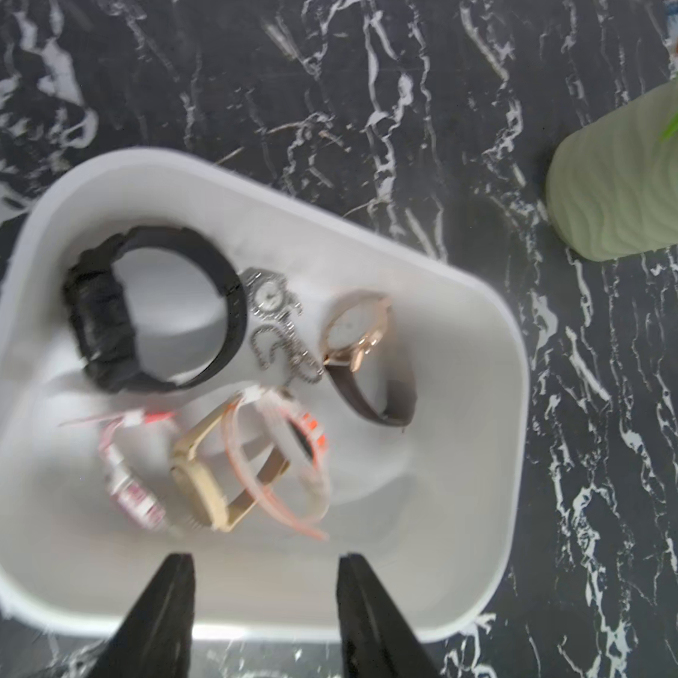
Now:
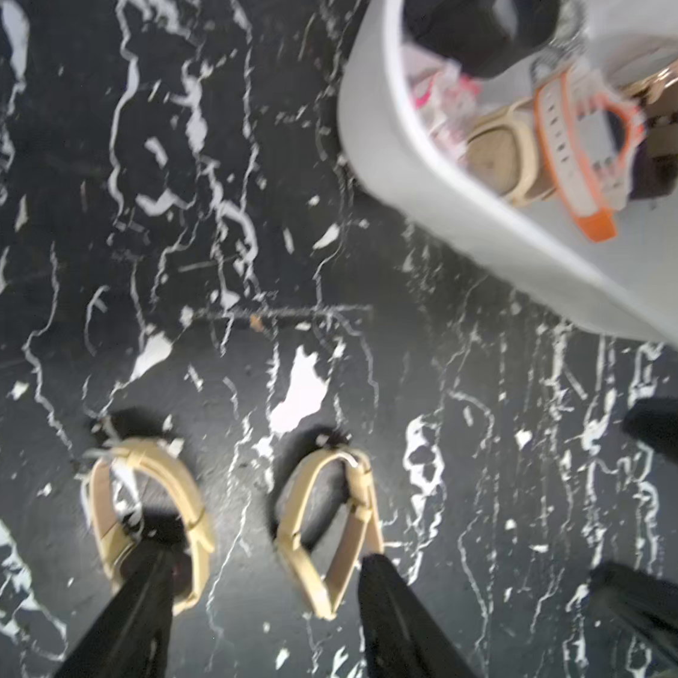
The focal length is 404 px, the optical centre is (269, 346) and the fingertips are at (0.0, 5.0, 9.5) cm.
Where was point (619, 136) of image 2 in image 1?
[306, 445]
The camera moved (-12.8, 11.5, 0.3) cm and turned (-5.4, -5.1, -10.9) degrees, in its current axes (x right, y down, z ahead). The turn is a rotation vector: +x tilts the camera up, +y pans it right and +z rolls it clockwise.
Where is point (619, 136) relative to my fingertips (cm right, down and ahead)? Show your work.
Same point in image 1: (306, 445)
Lens distortion: small
Without the rotation = (306, 445) rotated by (5.4, 5.1, 10.9) degrees = (326, 415)
Disparity in x = 326 - 619 = -293 px
Pixels from centre = 326 - 269 = 57 px
Depth = (focal length * move right - pixels from centre * move ahead) / disparity = (404 * (-12.8) - 57 * 0.3) / (-293) = (-5171.2 - 17.1) / (-293) = -5188.3 / (-293) = 17.7 cm
Right of the camera ≈ 15.4 cm
Down from the camera ≈ -8.7 cm
Offset = (right, down, depth) - fingertips = (15.4, -8.7, 17.7) - (0.0, 5.0, 9.5) = (15.4, -13.7, 8.2) cm
Between the fingers? no
